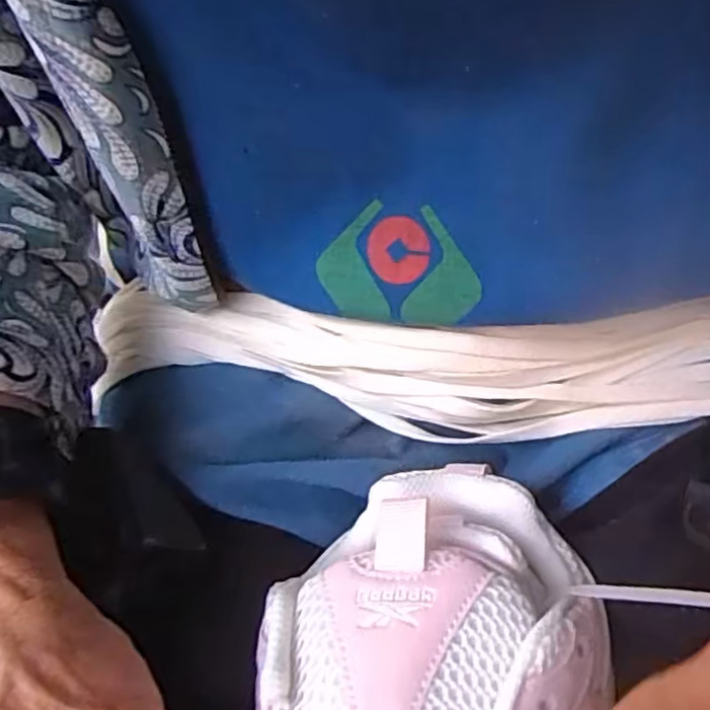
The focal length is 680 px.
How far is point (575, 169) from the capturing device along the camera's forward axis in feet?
0.715

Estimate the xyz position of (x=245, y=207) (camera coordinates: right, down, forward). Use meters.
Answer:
(-0.039, -0.056, 0.266)

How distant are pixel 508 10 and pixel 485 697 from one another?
19.3 centimetres

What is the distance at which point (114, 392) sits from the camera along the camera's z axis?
13.43 inches

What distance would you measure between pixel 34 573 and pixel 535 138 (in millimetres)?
192

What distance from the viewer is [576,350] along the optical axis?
0.906ft

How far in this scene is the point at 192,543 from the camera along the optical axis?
0.794ft

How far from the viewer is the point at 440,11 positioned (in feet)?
0.635

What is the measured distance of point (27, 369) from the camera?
244 millimetres

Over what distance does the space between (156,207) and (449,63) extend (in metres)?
0.115

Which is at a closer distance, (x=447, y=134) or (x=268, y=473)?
(x=447, y=134)

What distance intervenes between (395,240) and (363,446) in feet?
0.333

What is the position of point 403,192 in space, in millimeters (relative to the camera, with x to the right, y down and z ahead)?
(20, -60, 252)

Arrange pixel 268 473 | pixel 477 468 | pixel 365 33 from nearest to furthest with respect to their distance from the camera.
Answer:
1. pixel 365 33
2. pixel 477 468
3. pixel 268 473

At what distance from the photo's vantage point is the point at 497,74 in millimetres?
206

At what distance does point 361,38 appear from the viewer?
0.208 metres

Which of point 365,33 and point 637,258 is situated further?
point 637,258

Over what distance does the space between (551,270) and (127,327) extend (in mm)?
213

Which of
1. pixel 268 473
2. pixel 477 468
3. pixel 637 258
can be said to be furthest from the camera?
pixel 268 473

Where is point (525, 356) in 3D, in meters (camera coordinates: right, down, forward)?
(0.072, 0.000, 0.277)

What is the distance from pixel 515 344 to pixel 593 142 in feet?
0.302

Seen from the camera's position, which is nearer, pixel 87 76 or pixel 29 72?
pixel 87 76

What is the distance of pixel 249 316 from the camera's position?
1.062 ft
